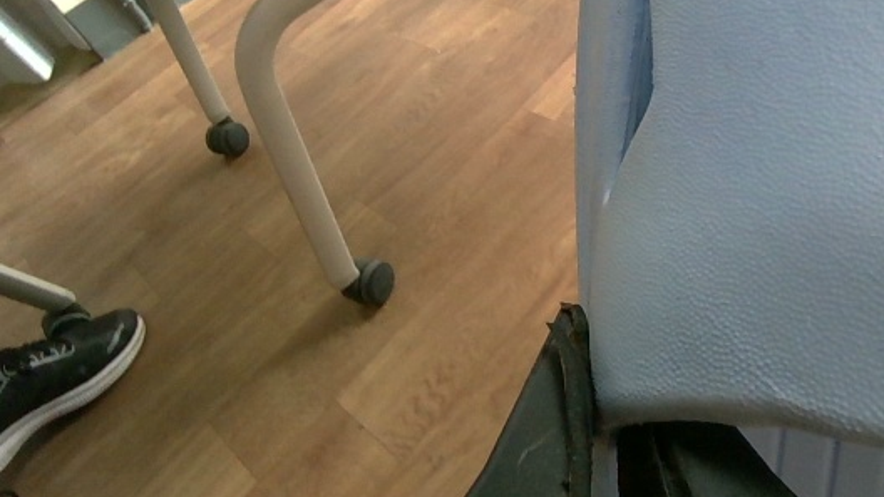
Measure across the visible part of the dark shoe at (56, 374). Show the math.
Real size: about 8.9 cm
Edges: (32, 343), (80, 406)
Size in the image = sqrt((80 - 32)^2 + (406 - 343)^2) = 79 px
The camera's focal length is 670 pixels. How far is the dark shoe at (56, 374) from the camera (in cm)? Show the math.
Depth = focal length * real size / size in the image = 670 * 8.9 / 79 = 75.5 cm
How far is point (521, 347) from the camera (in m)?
0.67
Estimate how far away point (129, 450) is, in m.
0.73
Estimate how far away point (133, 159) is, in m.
1.11
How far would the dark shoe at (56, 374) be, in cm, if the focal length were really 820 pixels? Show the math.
Depth = focal length * real size / size in the image = 820 * 8.9 / 79 = 92.4 cm
